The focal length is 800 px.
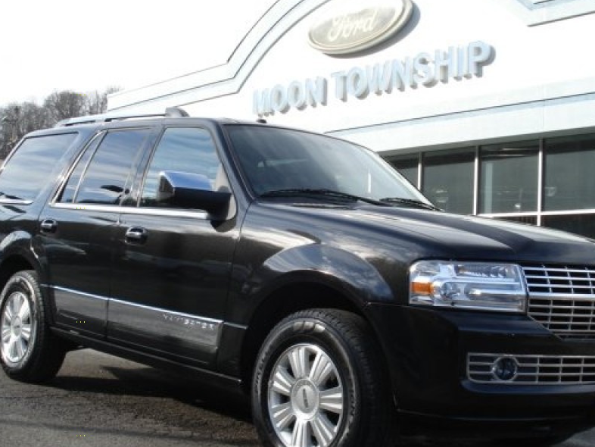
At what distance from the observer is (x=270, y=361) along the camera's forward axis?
3.99m

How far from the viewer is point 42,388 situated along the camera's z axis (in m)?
5.82

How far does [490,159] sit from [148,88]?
13102 mm

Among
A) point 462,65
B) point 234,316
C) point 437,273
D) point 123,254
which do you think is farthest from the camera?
point 462,65

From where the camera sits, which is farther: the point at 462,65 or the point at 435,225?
the point at 462,65

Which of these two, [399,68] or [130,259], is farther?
[399,68]

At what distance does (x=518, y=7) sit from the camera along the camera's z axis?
50.9 feet

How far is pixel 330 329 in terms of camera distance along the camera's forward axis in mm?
3689

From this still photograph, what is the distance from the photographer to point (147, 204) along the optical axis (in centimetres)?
499

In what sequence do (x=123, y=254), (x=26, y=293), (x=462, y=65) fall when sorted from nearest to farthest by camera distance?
(x=123, y=254) < (x=26, y=293) < (x=462, y=65)

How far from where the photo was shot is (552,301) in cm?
356

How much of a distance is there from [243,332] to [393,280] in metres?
1.01

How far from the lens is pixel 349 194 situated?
481 centimetres

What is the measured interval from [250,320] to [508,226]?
1.42m

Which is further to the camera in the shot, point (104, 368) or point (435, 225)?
point (104, 368)

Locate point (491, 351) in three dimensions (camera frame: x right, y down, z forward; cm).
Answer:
(83, 55, 339)

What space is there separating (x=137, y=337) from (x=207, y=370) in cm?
68

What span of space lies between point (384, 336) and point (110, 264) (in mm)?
2246

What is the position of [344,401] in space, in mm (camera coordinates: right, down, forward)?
(213, 803, 3587)

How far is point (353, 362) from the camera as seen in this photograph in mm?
3557

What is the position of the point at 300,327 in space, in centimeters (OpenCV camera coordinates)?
(2, 50, 385)

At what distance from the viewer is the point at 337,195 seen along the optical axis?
473 centimetres

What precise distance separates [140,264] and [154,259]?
139 millimetres
